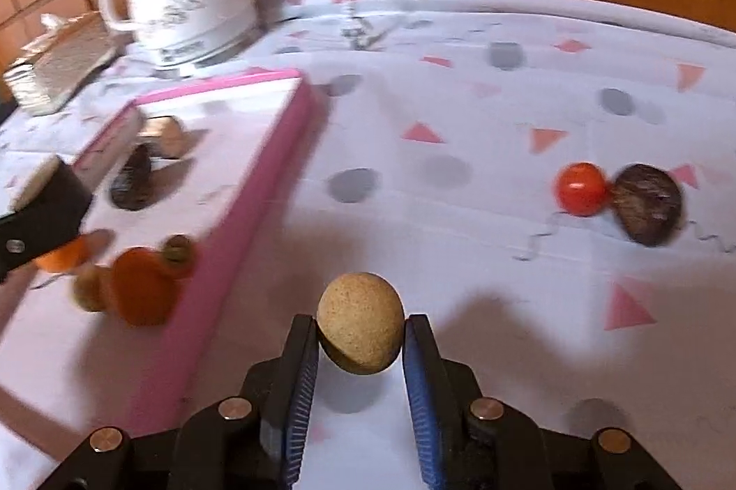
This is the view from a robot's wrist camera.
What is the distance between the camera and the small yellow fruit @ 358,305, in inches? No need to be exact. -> 4
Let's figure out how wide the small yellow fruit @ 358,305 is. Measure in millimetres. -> 23
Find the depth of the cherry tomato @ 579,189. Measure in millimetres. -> 203
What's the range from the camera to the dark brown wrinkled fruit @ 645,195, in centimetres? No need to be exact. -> 18
